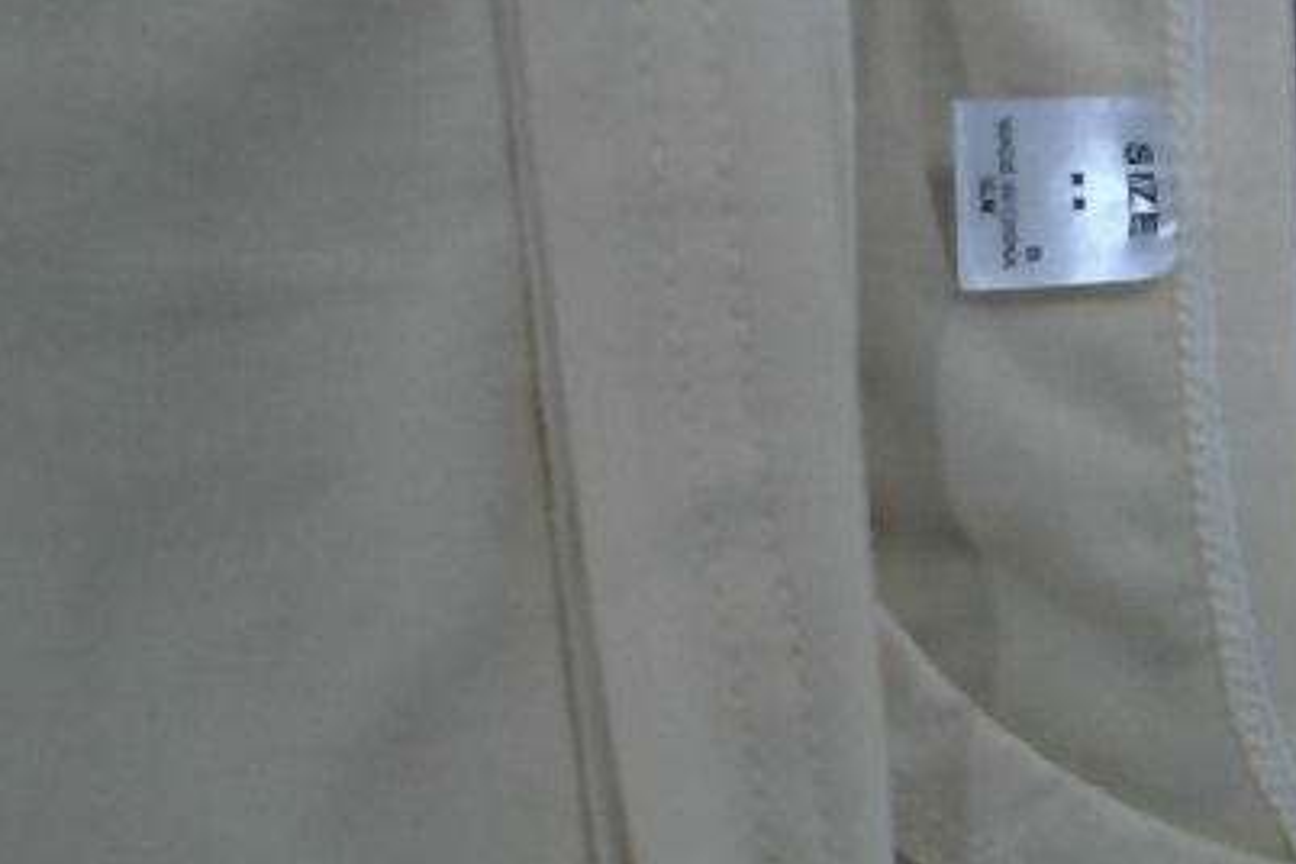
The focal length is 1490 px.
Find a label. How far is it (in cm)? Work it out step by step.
Location: (1062, 175)
Opposite edges: (959, 197), (1172, 190)
Span in the image = sqrt((1172 - 959)^2 + (197 - 190)^2) = 213 px
Real span: about 2.5 cm
Distance from the camera = focal length * real span / span in the image = 1490 * 2.5 / 213 = 17.5 cm
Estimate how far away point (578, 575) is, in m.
0.157
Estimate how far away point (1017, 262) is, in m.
0.163
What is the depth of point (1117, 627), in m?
0.168
